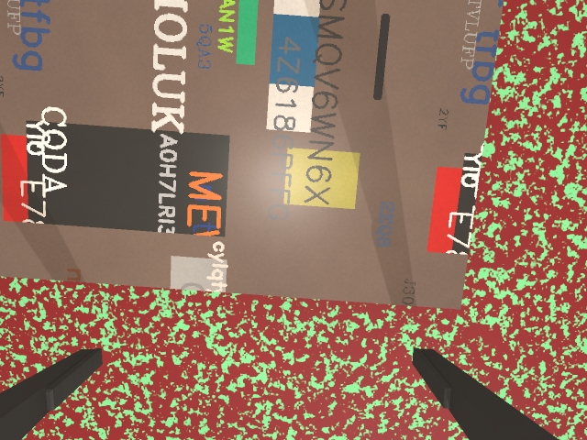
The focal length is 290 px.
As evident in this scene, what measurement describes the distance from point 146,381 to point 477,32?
0.183 metres

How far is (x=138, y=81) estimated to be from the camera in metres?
0.093

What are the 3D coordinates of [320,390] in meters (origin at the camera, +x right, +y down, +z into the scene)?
(0.012, 0.075, 0.127)

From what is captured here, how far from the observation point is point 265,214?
9.7cm

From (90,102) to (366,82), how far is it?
0.090m

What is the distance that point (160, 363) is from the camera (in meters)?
0.126

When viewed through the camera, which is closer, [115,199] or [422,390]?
[115,199]

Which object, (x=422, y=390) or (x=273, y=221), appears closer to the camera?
(x=273, y=221)

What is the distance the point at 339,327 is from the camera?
0.408ft

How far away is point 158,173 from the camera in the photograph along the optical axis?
96 mm

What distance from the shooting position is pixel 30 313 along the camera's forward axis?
0.407 feet

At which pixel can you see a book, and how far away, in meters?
(246, 144), 0.095 meters

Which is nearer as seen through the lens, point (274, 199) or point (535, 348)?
point (274, 199)

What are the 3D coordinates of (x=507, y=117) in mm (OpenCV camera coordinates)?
(85, -41, 115)

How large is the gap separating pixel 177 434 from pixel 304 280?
0.325 ft

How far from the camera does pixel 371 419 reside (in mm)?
129

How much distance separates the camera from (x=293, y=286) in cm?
10.0

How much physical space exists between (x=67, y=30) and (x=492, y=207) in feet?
0.542
